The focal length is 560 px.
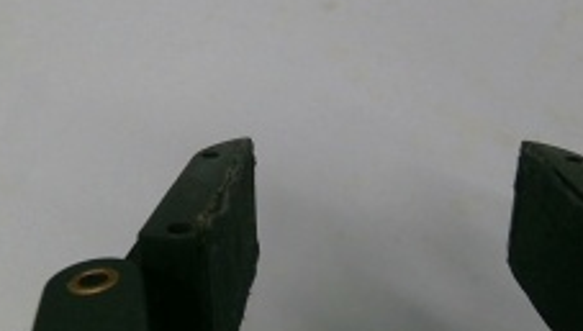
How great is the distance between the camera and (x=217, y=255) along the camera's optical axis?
78mm

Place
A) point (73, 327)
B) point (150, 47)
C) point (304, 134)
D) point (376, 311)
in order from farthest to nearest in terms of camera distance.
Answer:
point (150, 47)
point (304, 134)
point (376, 311)
point (73, 327)

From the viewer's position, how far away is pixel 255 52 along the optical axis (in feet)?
0.56

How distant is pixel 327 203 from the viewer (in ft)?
0.47

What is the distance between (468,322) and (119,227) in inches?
3.40

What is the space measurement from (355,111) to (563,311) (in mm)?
87

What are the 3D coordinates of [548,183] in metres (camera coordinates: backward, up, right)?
(-0.087, -0.003, 0.041)

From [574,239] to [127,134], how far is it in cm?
11.7

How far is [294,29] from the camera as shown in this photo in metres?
0.18

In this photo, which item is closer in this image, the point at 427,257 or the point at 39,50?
the point at 427,257

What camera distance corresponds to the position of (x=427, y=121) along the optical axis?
154 millimetres

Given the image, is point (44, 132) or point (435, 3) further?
point (435, 3)

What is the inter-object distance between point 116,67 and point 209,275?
0.11 metres

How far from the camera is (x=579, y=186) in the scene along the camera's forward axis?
0.265 feet

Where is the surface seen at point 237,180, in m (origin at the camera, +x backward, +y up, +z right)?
(-0.090, -0.002, -0.008)

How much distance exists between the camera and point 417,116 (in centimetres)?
15.5

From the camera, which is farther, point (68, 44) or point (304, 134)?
point (68, 44)

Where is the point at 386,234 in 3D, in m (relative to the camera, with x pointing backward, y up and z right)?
(-0.136, -0.017, 0.024)

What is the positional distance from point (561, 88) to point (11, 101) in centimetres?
15.9

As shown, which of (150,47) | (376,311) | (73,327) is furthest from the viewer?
(150,47)

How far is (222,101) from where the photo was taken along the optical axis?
16.1 centimetres

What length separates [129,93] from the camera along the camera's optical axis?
164 millimetres

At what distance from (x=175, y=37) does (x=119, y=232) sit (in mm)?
67
